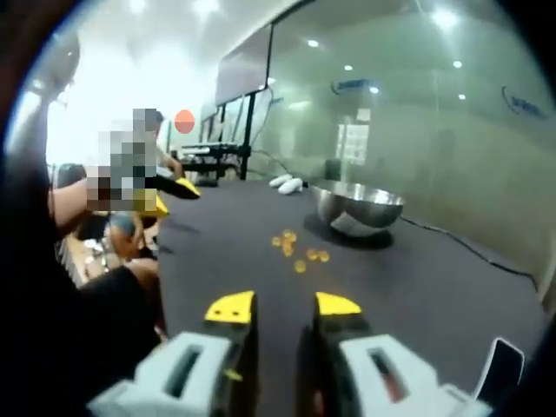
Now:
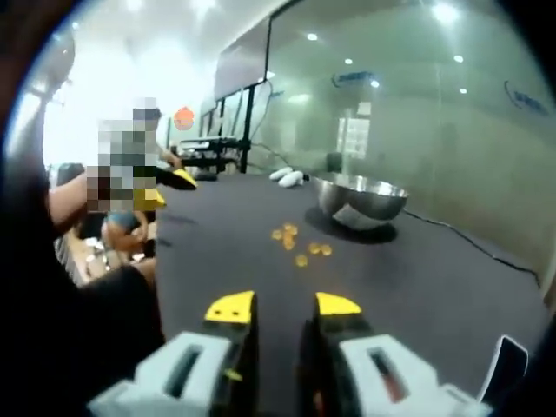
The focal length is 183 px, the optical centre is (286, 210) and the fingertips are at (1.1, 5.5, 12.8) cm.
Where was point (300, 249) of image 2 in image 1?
[298, 255]
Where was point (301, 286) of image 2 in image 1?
[299, 290]
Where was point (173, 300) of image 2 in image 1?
[176, 303]
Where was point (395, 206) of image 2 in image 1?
[391, 214]
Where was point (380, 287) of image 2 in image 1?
[376, 292]
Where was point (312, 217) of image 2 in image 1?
[310, 223]
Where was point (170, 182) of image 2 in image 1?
[173, 191]
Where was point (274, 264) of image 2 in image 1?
[274, 270]
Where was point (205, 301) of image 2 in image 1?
[206, 303]
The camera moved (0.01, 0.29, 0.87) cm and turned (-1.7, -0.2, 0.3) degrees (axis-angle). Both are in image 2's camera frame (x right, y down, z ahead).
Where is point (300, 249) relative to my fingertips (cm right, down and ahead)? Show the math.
In image 1: (298, 255)
Lens distortion: small
Without the rotation = (298, 255) rotated by (1.7, 0.2, -0.3) degrees = (299, 249)
Shift in x = 299 − 300 = -1 px, too small to triangulate
Depth ≈ 25.6 cm
Right of the camera = (x − centre x) × depth / focal length = (300 − 286) × 25.6 / 183 = 2.0 cm
Down from the camera = (y − centre y) × depth / focal length = (249 − 210) × 25.6 / 183 = 5.5 cm
Offset = (right, down, depth) − fingertips = (2.0, 5.5, 25.6) − (1.1, 5.5, 12.8) = (0.9, 0.0, 12.8) cm
Is that point where the fingertips would close? no
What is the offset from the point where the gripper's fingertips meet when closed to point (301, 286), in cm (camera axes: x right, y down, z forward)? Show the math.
In image 1: (299, 290)
Lens distortion: small
Without the rotation = (299, 290) rotated by (1.7, 0.2, -0.3) degrees = (300, 284)
Shift in y = 284 − 286 = -2 px, too small to triangulate
Depth ≈ 18.2 cm
Right of the camera ≈ 1.6 cm
Down from the camera ≈ 8.0 cm
Offset = (right, down, depth) − fingertips = (1.6, 8.0, 18.2) − (1.1, 5.5, 12.8) = (0.5, 2.5, 5.4) cm
Is that point where the fingertips would close? no
